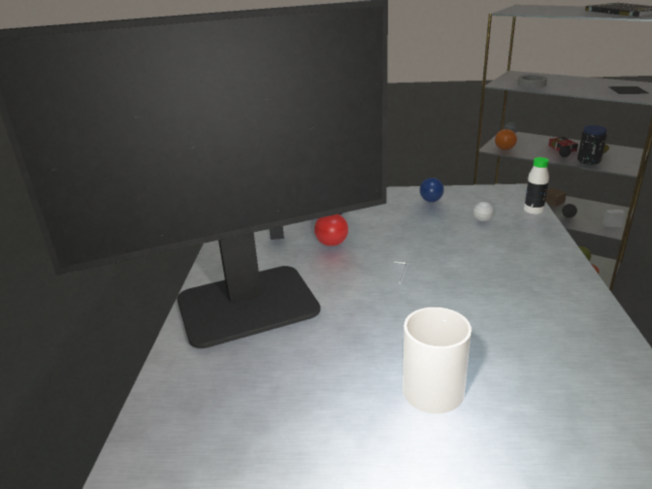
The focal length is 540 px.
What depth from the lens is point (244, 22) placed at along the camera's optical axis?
2.412ft

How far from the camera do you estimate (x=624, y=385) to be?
73.3 cm

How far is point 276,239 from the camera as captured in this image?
1149mm

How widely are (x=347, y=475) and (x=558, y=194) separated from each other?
6.329ft

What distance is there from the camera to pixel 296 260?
3.507ft

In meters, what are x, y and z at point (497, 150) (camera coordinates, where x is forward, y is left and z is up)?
(2.140, -0.680, 0.371)

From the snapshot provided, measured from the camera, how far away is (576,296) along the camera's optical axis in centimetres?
91.8

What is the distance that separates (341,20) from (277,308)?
0.460 meters

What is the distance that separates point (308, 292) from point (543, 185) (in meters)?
0.584

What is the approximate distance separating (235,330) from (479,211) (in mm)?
587

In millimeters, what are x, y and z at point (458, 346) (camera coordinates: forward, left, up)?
(660, -162, -125)

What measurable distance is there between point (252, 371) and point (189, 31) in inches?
18.70

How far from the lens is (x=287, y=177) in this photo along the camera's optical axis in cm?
86.0

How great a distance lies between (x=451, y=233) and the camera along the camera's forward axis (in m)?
1.135

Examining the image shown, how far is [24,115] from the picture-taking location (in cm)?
69.1

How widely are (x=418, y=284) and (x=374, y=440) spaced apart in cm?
36.0

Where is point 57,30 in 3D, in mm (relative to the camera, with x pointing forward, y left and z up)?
(664, 321, 256)

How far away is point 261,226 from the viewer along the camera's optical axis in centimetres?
88.2
